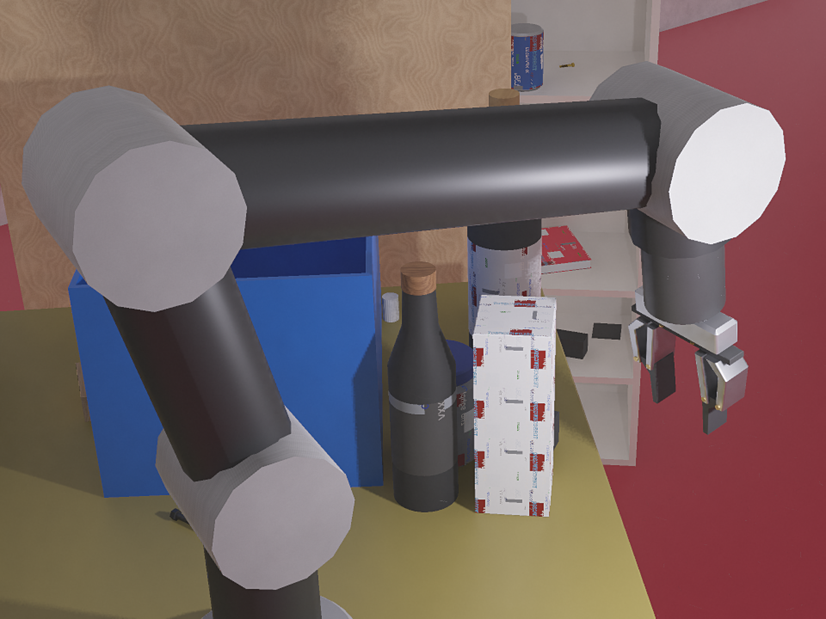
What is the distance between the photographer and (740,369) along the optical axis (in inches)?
42.14

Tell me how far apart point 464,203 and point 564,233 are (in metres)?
1.972

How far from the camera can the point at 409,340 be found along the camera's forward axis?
1.154m

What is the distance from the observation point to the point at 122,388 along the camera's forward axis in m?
1.203

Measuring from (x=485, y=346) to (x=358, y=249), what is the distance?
0.454m

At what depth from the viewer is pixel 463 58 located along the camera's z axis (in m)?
1.816

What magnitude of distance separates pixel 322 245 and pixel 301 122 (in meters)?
0.706

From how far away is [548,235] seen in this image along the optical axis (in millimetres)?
2827

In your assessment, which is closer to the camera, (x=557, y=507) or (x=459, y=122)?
(x=459, y=122)

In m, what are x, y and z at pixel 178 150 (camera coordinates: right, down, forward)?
(-0.132, -0.090, 0.761)

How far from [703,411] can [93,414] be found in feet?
1.760

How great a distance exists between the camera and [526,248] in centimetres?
135.5

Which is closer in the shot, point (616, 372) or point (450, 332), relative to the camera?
point (450, 332)

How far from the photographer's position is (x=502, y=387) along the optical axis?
115.1 centimetres

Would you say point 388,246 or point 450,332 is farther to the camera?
point 388,246

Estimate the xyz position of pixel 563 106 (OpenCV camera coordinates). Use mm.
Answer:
(104, -141, 938)

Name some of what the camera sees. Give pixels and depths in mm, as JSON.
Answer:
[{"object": "bottle", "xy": [422, 399], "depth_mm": 1165}, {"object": "cap", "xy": [390, 307], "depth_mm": 1529}]

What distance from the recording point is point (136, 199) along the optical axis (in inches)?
29.94
